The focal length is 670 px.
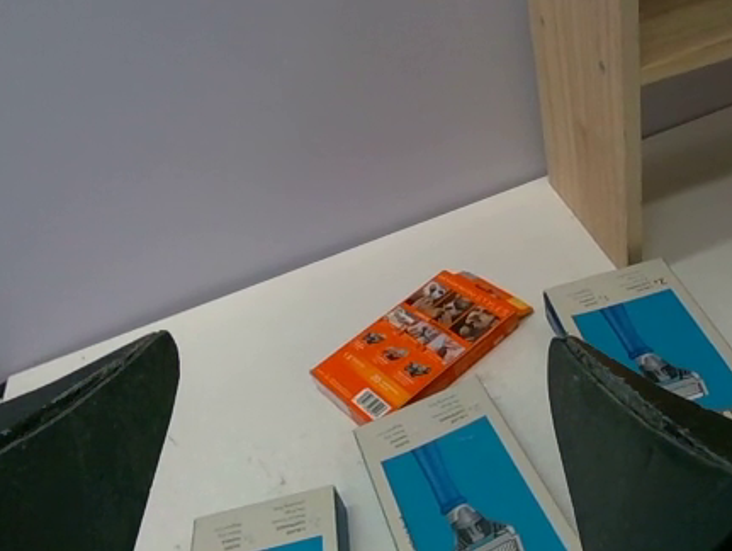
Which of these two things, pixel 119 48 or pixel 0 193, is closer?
pixel 119 48

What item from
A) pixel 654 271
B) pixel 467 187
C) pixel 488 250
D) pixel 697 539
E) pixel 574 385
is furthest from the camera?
pixel 467 187

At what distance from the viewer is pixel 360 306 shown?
0.704 metres

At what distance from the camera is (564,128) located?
66.9 centimetres

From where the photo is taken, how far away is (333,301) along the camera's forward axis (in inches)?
28.34

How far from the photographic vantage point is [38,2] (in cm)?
56.9

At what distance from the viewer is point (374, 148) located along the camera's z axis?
727mm

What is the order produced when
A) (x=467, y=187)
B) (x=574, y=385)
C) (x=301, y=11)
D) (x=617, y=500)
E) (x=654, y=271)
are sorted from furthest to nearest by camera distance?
(x=467, y=187) > (x=301, y=11) > (x=654, y=271) > (x=574, y=385) > (x=617, y=500)

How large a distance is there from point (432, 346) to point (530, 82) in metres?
0.325

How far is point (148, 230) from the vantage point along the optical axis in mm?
717

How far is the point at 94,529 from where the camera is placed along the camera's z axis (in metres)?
0.110

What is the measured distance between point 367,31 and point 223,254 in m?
0.289

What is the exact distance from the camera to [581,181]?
67.3 cm

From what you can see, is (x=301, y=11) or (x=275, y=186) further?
(x=275, y=186)

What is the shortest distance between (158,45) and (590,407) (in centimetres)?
59.3

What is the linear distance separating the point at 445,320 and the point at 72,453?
532 millimetres

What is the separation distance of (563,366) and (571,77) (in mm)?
534

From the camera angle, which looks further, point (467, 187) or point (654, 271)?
point (467, 187)

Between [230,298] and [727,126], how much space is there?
2.039ft

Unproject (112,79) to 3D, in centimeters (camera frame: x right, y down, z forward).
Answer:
(-23.4, -18.1, 62.0)

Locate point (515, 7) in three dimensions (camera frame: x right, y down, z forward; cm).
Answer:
(15.3, -27.3, 67.3)

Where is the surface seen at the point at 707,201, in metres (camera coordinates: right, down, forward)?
(0.359, -0.078, 0.686)

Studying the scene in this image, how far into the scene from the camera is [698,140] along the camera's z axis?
2.528 ft
